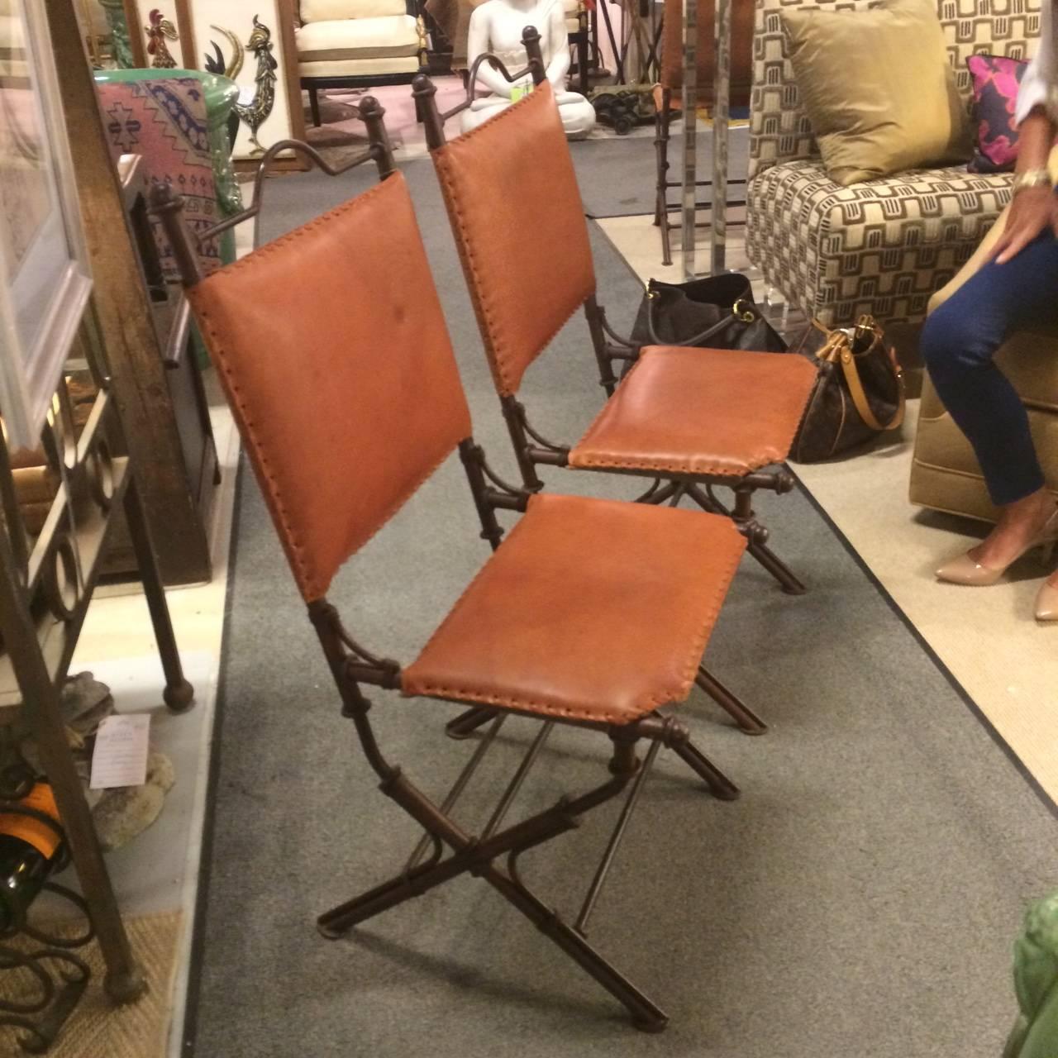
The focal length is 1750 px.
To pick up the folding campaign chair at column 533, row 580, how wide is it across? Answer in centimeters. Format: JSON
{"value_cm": 53}
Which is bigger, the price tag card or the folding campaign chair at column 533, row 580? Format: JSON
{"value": "folding campaign chair"}
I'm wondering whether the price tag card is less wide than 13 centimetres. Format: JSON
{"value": true}
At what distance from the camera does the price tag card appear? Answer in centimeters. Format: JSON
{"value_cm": 258}
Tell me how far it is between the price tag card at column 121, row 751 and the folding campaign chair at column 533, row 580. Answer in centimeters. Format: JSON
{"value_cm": 70}
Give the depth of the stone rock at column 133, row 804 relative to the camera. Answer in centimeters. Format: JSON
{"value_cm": 258}
